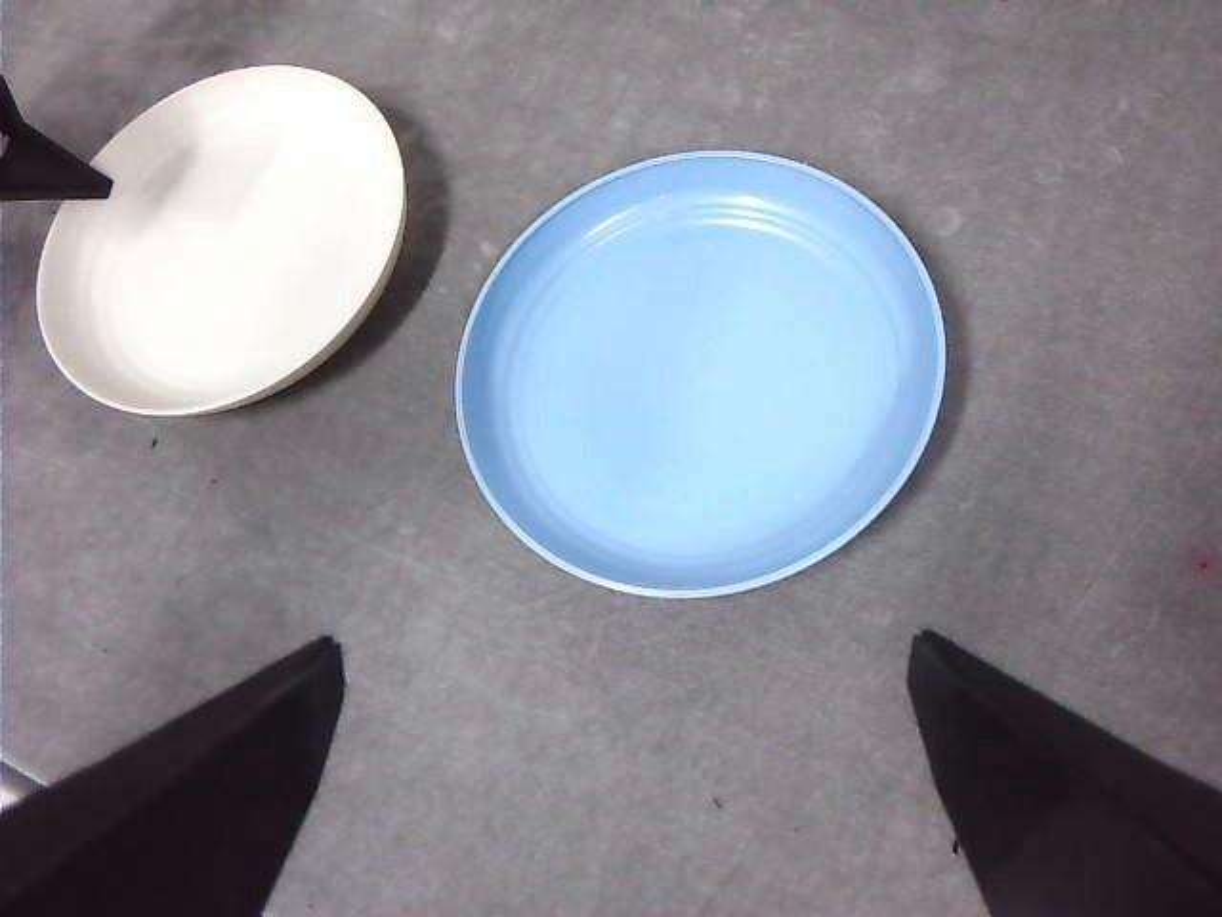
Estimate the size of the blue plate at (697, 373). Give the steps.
True size ~ 20.1 cm
Edge pixels: (478, 485), (923, 262)
Size in pixels = sqrt((923 - 478)**2 + (485 - 262)**2) = 498 px
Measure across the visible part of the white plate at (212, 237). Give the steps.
True size ~ 19.9 cm
Edge pixels: (80, 388), (369, 99)
Size in pixels = sqrt((369 - 80)**2 + (388 - 99)**2) = 409 px
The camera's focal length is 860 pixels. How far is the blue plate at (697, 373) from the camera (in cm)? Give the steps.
Distance = focal length * true size / size in pixels = 860 * 20.1 / 498 = 34.7 cm
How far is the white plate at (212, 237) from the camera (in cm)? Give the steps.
Distance = focal length * true size / size in pixels = 860 * 19.9 / 409 = 41.8 cm
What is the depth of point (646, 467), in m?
0.361
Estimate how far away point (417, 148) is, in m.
0.456
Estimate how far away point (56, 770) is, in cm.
37.5
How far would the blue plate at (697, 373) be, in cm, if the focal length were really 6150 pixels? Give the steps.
Distance = focal length * true size / size in pixels = 6150 * 20.1 / 498 = 248.2 cm
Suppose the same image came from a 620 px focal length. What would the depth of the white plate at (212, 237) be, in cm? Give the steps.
Distance = focal length * true size / size in pixels = 620 * 19.9 / 409 = 30.2 cm
